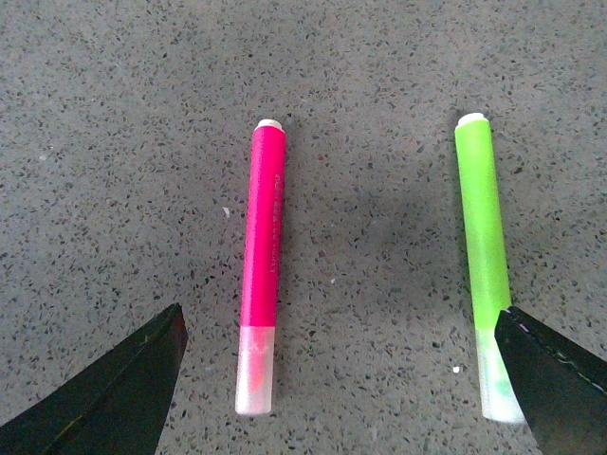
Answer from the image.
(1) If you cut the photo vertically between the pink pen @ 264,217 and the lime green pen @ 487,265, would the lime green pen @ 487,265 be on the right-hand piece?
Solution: yes
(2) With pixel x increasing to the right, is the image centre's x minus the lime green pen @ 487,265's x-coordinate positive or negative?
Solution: negative
